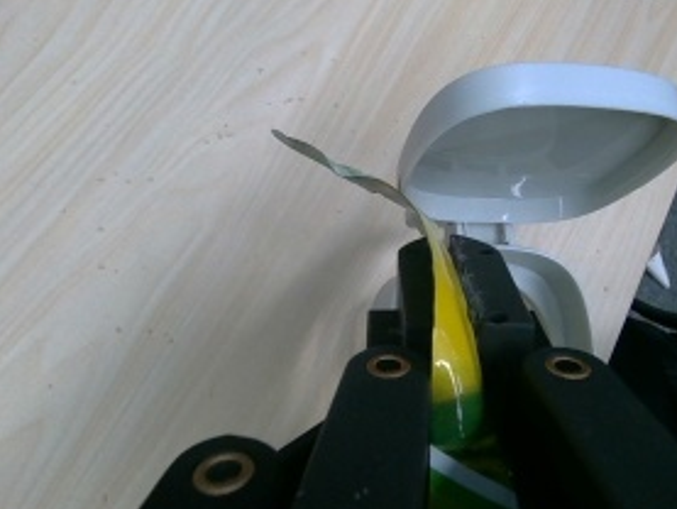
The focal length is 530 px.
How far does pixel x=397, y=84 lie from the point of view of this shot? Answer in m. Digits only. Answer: 0.316
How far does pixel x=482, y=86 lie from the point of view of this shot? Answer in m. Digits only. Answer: 0.118
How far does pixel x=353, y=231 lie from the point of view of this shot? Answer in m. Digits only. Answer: 0.291
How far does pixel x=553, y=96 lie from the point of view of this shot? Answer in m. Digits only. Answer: 0.114
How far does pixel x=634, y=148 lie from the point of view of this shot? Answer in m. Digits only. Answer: 0.145
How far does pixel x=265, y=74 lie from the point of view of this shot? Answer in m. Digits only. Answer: 0.308
